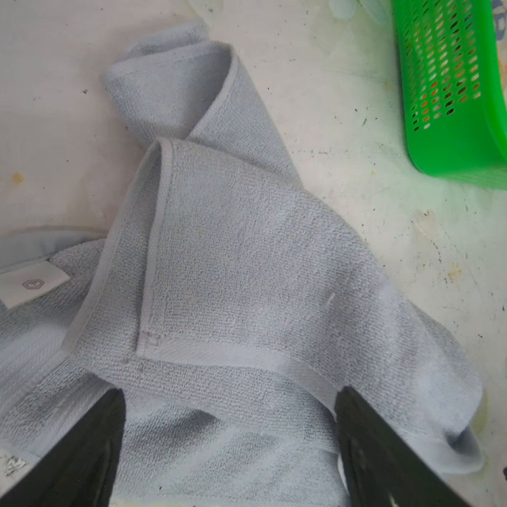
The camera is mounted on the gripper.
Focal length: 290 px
The distance from the fingertips to the cloth at x=240, y=309 is 8 cm.
